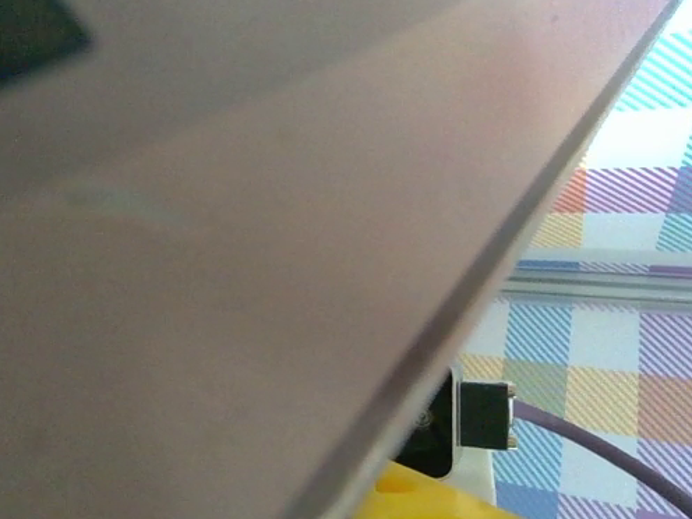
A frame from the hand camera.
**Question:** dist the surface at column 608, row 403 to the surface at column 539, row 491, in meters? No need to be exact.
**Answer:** 0.15 meters

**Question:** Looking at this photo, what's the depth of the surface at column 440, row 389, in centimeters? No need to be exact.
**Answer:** 20 centimeters

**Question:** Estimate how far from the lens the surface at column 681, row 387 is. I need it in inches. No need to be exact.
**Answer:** 29 inches

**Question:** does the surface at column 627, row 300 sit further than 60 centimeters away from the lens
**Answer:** yes

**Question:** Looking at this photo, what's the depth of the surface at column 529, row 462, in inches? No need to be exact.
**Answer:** 30 inches

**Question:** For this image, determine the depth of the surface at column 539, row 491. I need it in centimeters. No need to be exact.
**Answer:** 73 centimeters

